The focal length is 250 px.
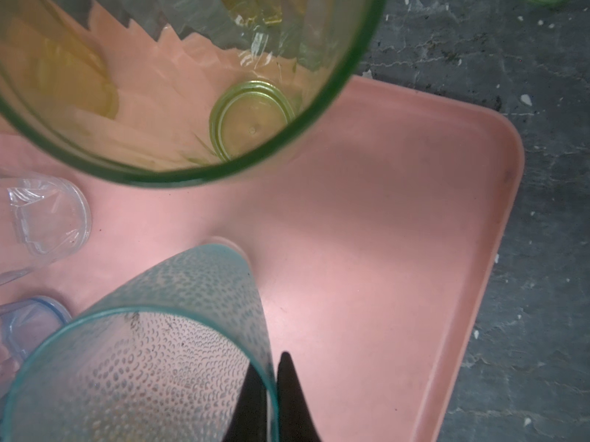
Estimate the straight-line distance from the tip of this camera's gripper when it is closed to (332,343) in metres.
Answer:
0.115

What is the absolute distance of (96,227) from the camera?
0.594 feet

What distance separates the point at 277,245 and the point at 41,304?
7.29 inches

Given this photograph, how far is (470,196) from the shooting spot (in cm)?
18.9

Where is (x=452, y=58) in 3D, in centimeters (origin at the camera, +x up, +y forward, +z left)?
(10.6, 18.3, -10.8)

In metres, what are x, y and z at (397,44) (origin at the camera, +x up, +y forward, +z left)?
(0.115, 0.180, -0.070)

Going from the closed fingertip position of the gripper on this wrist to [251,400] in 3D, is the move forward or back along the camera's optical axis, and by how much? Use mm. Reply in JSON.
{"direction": "back", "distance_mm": 26}

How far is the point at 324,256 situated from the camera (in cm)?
18.9

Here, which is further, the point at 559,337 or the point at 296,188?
the point at 559,337

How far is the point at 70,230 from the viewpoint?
0.176 metres

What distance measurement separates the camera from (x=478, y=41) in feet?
0.599

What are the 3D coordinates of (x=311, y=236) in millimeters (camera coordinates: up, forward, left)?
(-11, 187, -11)

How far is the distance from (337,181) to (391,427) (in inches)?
7.34

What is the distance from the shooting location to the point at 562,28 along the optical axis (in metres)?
0.184

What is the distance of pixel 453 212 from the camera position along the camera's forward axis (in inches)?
7.46

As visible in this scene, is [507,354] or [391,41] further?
[507,354]

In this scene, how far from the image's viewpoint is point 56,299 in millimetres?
184

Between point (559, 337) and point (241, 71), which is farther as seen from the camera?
point (559, 337)

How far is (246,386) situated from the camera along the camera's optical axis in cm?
7.3

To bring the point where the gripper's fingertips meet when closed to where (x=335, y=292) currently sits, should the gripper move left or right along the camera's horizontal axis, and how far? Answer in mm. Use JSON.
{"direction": "right", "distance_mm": 39}

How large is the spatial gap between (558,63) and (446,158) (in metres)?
0.092

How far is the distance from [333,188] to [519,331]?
0.175 meters

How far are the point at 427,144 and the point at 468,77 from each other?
0.167 feet

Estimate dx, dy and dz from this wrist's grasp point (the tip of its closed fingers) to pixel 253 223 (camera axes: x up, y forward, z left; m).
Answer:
(0.049, 0.091, 0.022)

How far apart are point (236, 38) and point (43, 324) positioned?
23.9cm
